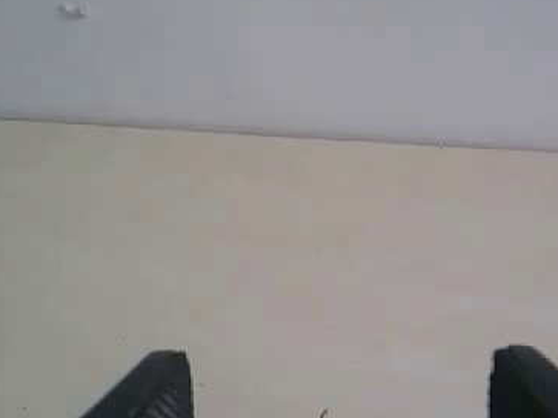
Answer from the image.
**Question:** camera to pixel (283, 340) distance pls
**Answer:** 50cm.

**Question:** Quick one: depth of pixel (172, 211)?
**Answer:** 58cm.

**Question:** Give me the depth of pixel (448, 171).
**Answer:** 53cm.

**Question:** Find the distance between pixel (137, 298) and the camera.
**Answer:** 55cm.

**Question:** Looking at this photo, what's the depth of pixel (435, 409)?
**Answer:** 44cm.

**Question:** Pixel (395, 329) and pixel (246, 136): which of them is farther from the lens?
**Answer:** Pixel (246, 136).

